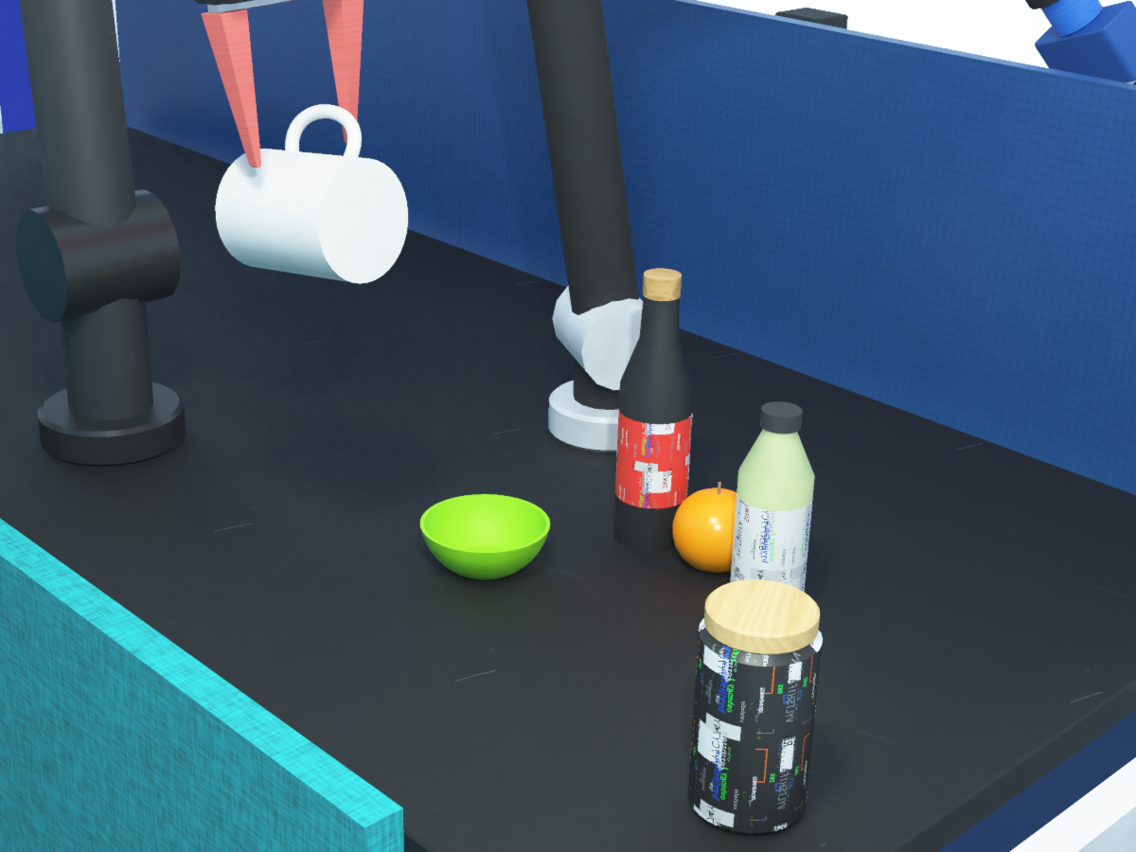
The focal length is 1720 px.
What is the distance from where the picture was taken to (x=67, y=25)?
1.42 metres

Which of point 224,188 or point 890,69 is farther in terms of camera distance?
point 890,69

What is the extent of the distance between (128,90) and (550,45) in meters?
1.47

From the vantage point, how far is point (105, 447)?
1.53m

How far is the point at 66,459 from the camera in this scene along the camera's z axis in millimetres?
1540

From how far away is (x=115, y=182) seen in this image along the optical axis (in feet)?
4.86

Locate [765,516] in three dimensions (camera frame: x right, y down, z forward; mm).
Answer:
(146, 67, 1265)

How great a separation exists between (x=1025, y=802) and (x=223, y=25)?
1161 millimetres

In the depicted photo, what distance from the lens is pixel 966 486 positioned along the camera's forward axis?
155.2 cm

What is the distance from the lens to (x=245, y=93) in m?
1.16

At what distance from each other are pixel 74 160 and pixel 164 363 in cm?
35.2

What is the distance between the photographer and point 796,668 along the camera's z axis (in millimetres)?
1023

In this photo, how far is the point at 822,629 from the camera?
1.31 meters

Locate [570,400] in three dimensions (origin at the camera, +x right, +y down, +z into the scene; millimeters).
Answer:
(2, -24, 1619)

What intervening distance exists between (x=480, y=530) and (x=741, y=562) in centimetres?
23.8

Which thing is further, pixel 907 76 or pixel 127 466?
pixel 907 76

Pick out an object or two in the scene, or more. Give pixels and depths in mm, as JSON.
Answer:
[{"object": "bottle", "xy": [773, 502], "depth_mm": 1259}, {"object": "bowl", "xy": [485, 533], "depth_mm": 1415}]

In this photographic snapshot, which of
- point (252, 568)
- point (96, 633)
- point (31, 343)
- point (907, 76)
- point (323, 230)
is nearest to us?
point (96, 633)
